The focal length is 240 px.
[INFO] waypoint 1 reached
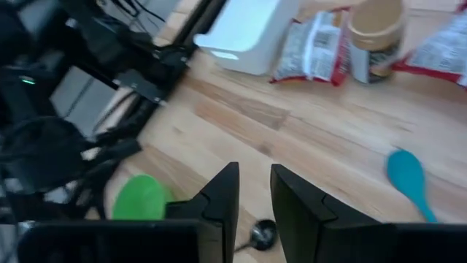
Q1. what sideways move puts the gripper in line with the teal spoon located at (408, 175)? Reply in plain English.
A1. Taken left-right from the claw, the teal spoon located at (408, 175) is located 19.7 centimetres right.

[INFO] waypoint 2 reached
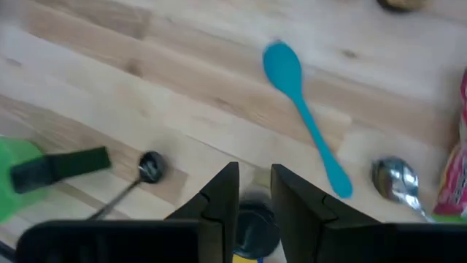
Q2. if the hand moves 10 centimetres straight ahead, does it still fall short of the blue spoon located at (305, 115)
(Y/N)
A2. Y.

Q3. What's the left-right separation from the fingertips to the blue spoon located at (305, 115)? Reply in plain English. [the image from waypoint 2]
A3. Centering the tool tip on the blue spoon located at (305, 115) calls for a sideways translation of 6.5 centimetres right.

